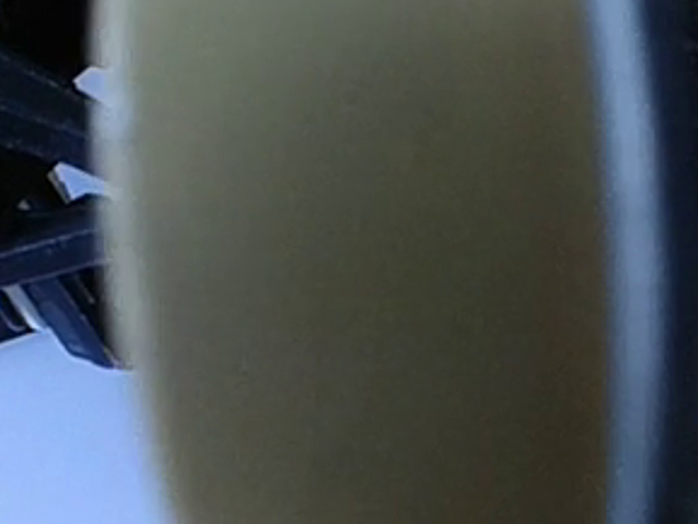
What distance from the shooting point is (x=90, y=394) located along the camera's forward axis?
88.3 centimetres

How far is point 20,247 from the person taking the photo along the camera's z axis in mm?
170

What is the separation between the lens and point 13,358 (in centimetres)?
91.8

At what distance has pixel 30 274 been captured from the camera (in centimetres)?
17.3

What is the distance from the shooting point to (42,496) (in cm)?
79.6

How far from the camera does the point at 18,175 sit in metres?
0.174

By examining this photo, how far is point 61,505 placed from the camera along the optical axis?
31.03 inches
